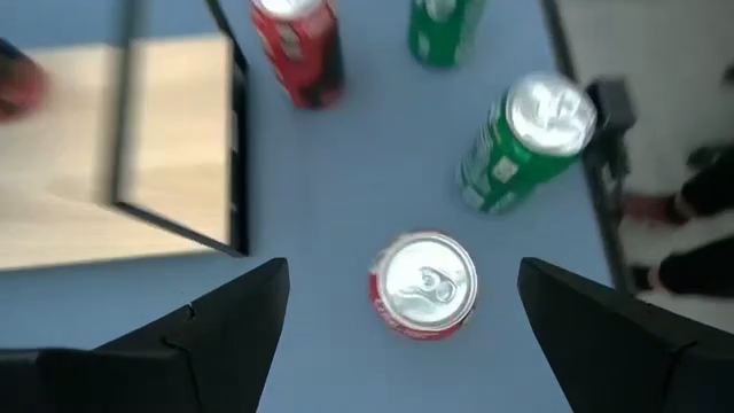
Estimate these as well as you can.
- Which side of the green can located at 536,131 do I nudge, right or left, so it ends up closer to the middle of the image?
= right
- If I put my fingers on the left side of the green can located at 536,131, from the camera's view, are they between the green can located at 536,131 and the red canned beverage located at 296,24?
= yes
